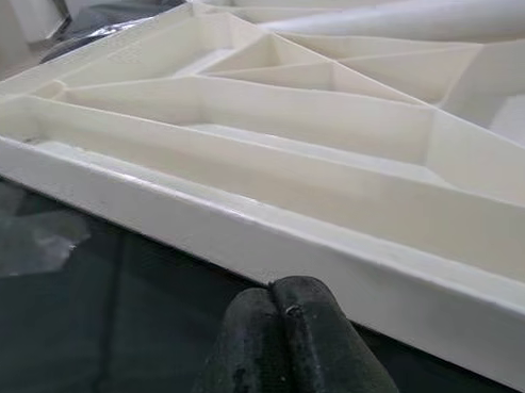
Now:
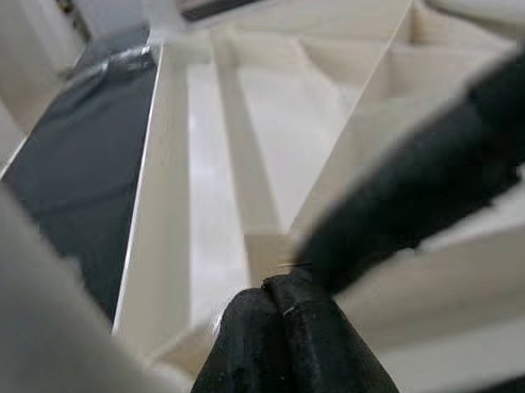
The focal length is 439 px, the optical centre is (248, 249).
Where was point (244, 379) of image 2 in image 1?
on the gripper
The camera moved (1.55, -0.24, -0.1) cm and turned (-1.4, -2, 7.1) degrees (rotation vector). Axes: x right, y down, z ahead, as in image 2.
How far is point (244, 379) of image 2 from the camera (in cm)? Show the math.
Same point in image 1: it moves with the camera, so can't triangulate
Depth ≈ 6.3 cm
